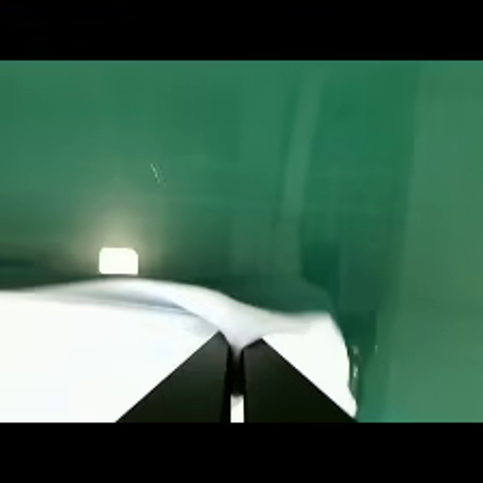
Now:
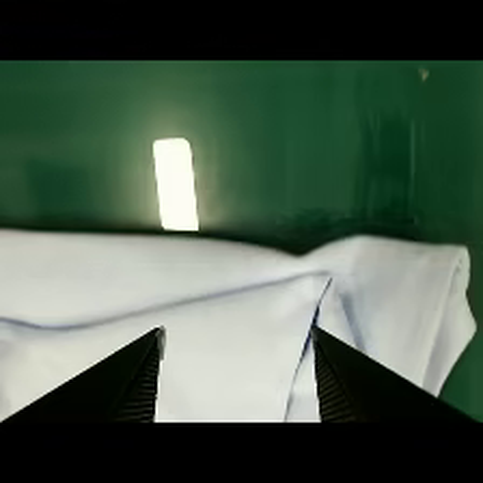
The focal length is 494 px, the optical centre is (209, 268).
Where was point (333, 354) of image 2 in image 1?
on the gripper
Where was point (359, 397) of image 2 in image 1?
on the gripper
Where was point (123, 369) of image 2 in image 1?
on the gripper
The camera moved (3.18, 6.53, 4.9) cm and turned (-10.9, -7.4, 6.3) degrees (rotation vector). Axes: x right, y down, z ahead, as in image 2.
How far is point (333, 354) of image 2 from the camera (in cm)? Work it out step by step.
Same point in image 1: it moves with the camera, so can't triangulate
Estimated depth ≈ 15.2 cm
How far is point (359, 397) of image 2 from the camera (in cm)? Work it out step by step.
Same point in image 1: it moves with the camera, so can't triangulate
Estimated depth ≈ 13.1 cm
